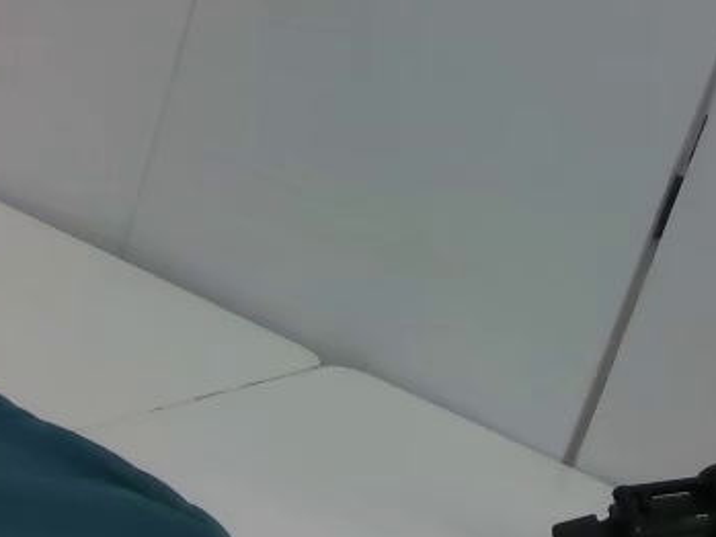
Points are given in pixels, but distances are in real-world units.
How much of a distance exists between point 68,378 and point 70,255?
0.855 ft

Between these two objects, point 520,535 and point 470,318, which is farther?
point 470,318

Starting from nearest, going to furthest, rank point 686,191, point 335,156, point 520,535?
point 520,535 → point 686,191 → point 335,156

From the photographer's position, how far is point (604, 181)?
0.82 m

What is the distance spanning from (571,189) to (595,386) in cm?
13.2

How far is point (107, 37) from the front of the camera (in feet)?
3.24

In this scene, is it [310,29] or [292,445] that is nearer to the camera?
[292,445]

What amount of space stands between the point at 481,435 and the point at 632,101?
0.794 ft

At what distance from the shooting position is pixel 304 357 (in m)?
0.89

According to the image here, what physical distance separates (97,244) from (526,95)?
0.37m

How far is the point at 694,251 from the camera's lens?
31.63 inches

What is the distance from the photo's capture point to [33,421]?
0.60 meters

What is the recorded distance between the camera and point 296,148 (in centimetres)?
92.2

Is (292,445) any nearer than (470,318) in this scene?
Yes

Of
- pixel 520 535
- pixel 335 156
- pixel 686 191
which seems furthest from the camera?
pixel 335 156

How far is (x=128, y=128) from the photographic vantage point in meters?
0.99

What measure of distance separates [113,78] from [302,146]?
179 millimetres

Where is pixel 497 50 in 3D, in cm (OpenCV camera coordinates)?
(9.4, -14.8, 84.9)

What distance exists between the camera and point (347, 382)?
86.1 cm

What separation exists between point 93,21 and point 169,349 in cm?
32.5

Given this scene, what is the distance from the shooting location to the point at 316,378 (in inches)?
33.43

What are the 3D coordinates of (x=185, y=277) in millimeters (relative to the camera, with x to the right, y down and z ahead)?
(-134, 7, 969)

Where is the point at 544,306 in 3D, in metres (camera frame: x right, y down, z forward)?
(0.126, 0.026, 0.846)
